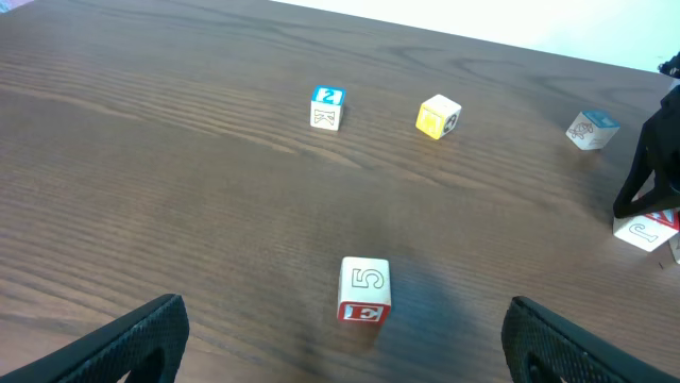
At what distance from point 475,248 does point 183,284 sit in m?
0.215

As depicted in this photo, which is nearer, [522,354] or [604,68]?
[522,354]

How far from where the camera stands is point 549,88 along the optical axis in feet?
1.493

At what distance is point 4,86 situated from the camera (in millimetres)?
351

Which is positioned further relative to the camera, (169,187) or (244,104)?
(244,104)

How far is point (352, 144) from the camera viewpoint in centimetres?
33.9

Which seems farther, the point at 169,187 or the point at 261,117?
the point at 261,117

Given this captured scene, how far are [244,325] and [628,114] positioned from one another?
19.93 inches

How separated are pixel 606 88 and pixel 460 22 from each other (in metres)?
0.232

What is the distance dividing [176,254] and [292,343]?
0.103 meters

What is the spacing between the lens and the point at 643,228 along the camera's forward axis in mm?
276

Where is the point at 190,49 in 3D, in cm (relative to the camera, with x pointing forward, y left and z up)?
(43.5, 19.3, 18.1)

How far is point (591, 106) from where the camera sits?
434 mm

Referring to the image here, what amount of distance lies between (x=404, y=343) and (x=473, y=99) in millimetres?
314

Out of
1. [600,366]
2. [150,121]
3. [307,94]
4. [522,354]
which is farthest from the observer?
[307,94]

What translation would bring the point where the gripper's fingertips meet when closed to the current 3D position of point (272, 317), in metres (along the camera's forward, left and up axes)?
(0.123, 0.043, -0.046)

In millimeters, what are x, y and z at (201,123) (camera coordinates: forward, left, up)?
(339, 139, 67)

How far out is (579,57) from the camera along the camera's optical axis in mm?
555

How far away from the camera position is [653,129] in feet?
0.757

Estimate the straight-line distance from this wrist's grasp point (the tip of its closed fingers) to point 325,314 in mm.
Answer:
136

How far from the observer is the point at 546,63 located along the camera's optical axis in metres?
0.507

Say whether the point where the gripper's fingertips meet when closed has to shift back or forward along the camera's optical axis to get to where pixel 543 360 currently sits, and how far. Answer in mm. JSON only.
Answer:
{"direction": "back", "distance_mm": 17}

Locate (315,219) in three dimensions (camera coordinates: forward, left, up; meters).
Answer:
(0.273, 0.022, -0.022)

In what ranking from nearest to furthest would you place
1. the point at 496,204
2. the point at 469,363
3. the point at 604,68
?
the point at 469,363 < the point at 496,204 < the point at 604,68

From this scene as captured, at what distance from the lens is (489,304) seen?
239mm

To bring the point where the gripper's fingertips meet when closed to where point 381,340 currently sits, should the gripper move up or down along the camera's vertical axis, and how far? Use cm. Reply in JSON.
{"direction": "down", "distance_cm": 5.9}

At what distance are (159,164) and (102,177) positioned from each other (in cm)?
4.4
